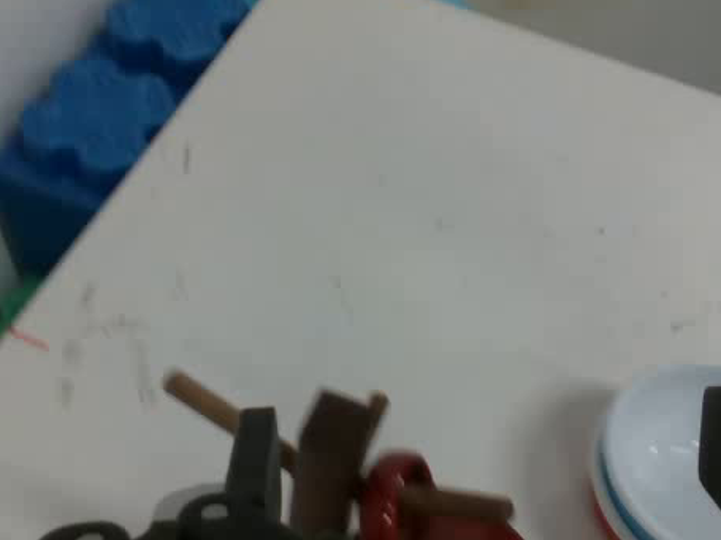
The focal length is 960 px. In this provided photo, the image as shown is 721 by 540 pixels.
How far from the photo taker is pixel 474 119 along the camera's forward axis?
846 mm

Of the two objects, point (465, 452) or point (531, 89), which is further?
point (531, 89)

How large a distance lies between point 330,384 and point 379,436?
0.052 meters

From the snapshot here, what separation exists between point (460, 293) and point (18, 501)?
34.8 cm

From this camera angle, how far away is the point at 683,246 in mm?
791

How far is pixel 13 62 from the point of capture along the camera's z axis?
812 mm

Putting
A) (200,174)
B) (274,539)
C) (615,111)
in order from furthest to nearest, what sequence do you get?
(615,111) > (200,174) > (274,539)

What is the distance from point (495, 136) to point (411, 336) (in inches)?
8.74

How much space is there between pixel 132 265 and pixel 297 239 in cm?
12.7

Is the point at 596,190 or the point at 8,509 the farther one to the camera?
the point at 596,190

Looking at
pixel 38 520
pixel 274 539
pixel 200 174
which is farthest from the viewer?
pixel 200 174

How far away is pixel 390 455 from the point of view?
1.177ft

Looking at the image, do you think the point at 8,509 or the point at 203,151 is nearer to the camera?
the point at 8,509

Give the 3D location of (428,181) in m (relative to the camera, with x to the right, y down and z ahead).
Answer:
(0.056, -0.073, 0.798)

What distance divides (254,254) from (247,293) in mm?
38

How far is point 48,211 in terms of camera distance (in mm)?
823

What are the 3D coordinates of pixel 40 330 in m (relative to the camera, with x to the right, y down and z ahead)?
(-0.227, 0.043, 0.673)

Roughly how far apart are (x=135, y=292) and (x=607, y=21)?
0.825m

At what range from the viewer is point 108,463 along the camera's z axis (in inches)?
24.41

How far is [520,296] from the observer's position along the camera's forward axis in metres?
0.741

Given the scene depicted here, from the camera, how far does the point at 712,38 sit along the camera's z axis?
49.43 inches

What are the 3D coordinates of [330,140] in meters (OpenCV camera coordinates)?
(-0.026, -0.110, 0.813)

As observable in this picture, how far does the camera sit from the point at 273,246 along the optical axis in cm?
74.0
